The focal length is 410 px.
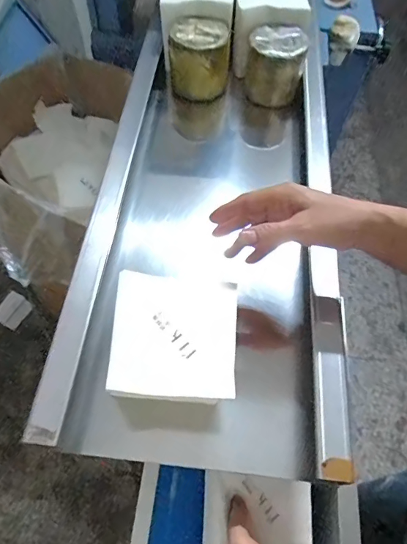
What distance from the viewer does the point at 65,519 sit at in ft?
3.892

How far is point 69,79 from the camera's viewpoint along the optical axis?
1.072 meters

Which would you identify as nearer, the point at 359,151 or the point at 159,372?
the point at 159,372

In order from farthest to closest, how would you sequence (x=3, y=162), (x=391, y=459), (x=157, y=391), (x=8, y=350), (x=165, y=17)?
(x=8, y=350)
(x=391, y=459)
(x=3, y=162)
(x=165, y=17)
(x=157, y=391)

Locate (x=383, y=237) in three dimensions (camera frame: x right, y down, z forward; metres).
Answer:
(0.172, -0.033, 0.391)

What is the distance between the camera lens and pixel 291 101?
0.699 meters

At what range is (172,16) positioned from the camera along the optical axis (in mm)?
658

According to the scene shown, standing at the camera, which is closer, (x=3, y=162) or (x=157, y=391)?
(x=157, y=391)

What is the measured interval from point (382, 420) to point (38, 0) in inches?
80.57

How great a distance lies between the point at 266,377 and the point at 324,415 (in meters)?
0.228

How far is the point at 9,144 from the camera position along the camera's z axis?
1034 millimetres

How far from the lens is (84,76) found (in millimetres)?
1076

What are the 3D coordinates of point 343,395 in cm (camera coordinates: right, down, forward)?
(14.2, 12.5, 41.6)

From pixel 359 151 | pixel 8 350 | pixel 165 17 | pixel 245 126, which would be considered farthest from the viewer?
pixel 359 151

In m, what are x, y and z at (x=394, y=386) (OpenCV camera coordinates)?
(0.647, 0.389, 1.391)

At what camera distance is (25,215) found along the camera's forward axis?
815 mm

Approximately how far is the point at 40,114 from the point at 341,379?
3.311ft

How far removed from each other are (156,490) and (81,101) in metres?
0.965

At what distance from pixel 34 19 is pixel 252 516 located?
6.161 ft

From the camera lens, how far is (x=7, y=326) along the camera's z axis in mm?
1468

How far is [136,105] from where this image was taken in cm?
62.5

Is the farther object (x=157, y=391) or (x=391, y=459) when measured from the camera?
(x=391, y=459)

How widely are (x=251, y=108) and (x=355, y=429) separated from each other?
3.484 ft
